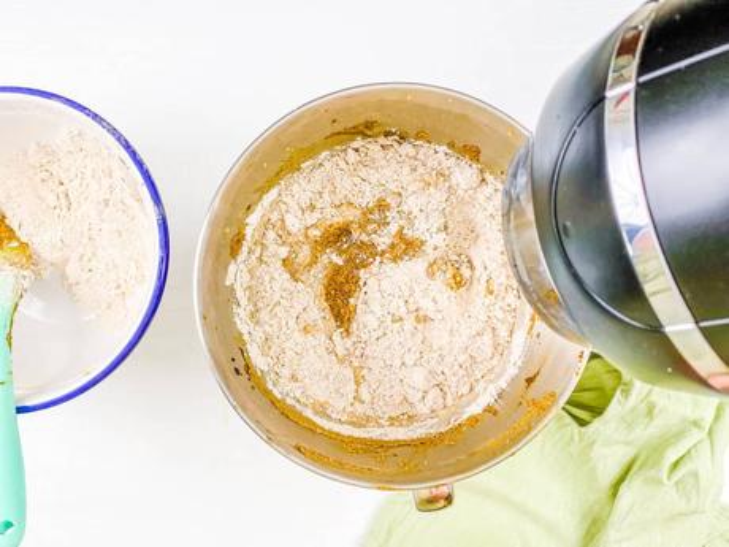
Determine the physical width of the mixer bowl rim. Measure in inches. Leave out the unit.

8.2

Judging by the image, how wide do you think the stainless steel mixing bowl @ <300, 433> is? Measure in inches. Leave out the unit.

9.0

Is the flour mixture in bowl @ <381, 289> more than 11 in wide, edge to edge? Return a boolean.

False

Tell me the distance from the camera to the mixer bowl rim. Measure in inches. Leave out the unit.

30.2

